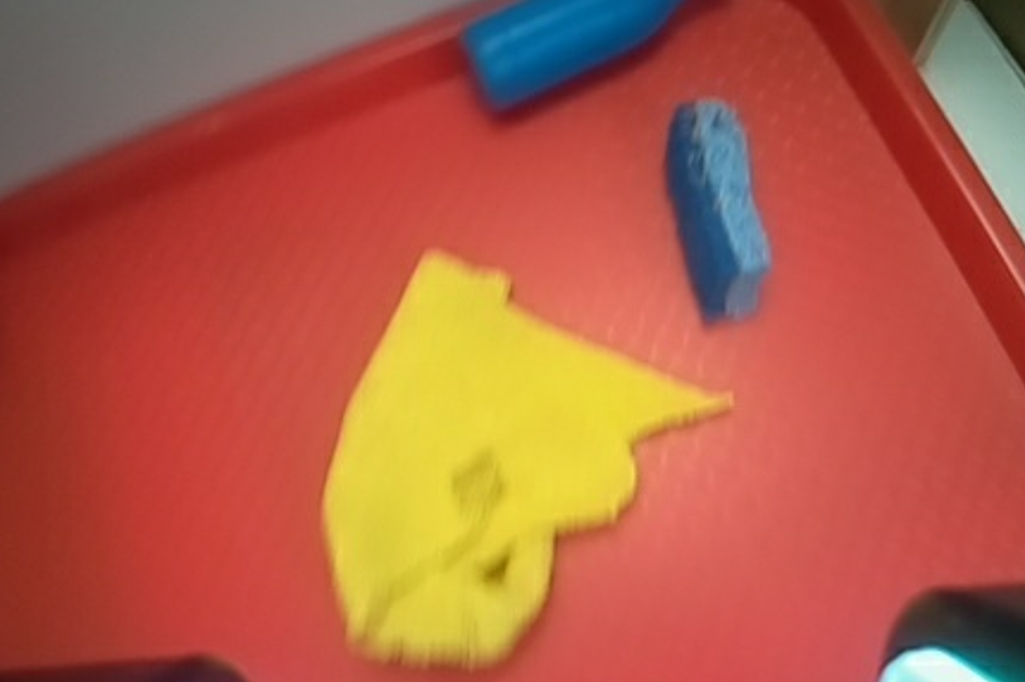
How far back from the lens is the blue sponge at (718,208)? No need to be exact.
about 26 centimetres
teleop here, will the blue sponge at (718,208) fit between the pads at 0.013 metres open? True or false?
false
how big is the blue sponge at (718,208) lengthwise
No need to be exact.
about 8 centimetres
